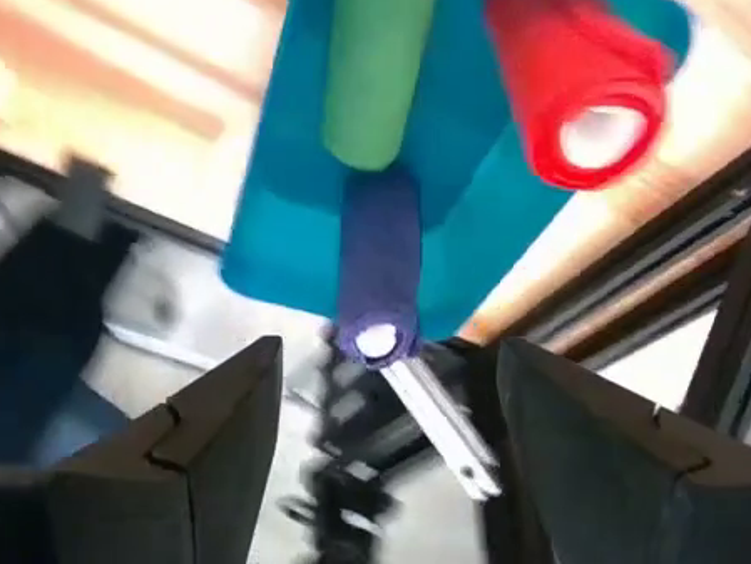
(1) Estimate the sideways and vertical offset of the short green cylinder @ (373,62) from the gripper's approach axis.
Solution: right: 0.002 m, then up: 0.055 m
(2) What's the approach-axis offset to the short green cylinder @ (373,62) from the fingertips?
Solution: 0.128 m
